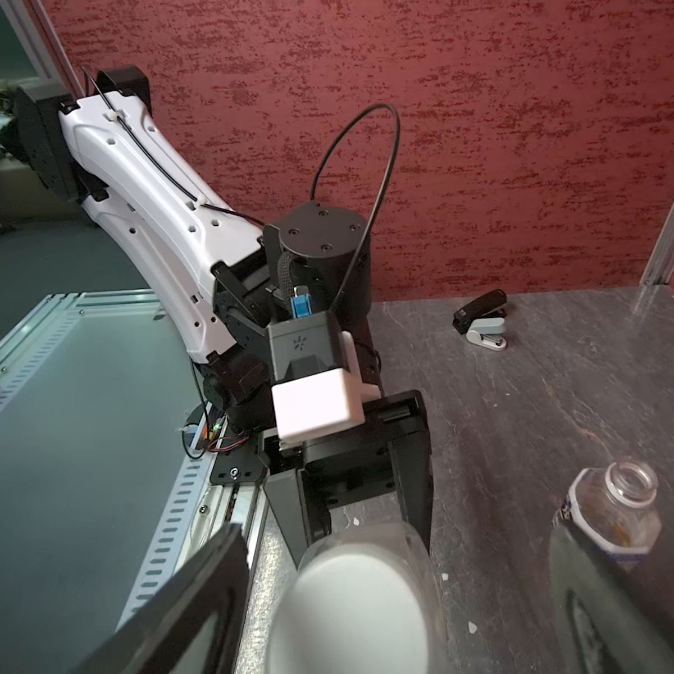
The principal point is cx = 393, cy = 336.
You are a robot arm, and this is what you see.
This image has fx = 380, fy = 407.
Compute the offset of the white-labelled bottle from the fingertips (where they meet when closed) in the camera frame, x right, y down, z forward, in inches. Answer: (6.2, 2.8, 6.9)
